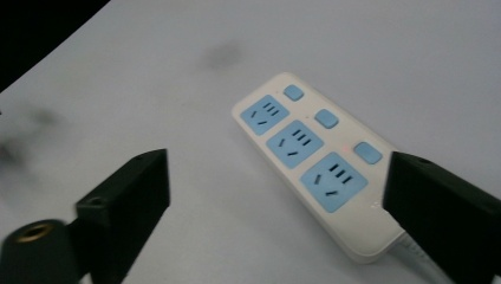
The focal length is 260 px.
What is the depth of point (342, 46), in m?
0.280
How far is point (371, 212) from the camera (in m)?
0.156
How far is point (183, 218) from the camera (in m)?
0.226
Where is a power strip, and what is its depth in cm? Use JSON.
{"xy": [326, 153], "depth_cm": 18.6}
